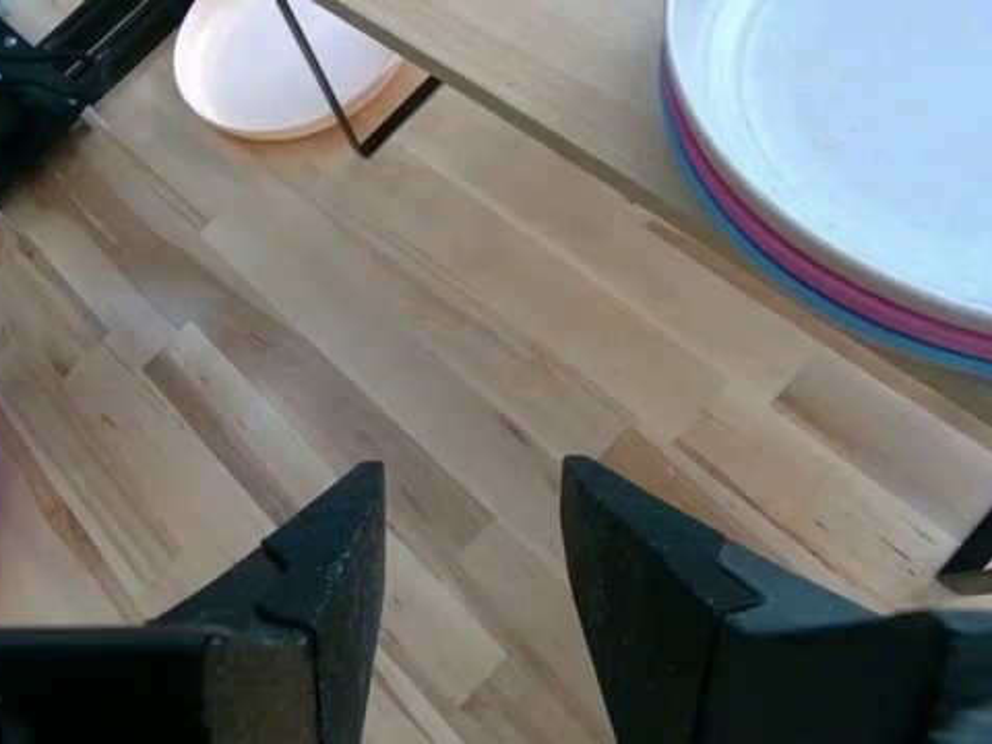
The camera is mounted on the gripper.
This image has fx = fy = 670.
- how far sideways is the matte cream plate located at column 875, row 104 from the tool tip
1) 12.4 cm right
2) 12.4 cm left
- 1
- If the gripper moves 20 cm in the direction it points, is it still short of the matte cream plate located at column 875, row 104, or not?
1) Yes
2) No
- 2
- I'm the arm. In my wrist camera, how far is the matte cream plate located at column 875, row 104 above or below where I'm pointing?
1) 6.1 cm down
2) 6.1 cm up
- 2
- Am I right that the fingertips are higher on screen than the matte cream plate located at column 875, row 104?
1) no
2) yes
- 1
